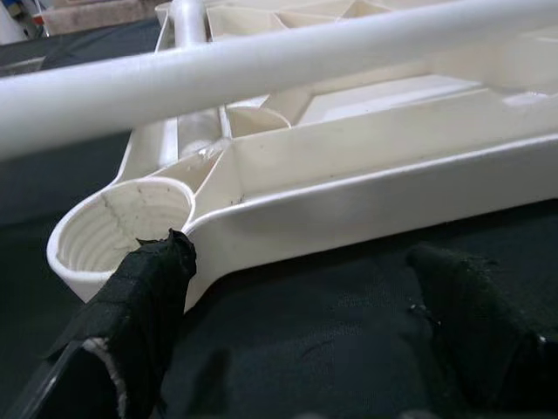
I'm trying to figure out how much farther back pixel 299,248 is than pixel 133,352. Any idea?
about 8.8cm
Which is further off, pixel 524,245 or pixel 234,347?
pixel 524,245
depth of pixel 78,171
about 24.3cm
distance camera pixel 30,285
about 16.5cm
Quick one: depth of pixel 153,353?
about 7.5cm
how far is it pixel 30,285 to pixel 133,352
about 13.3cm
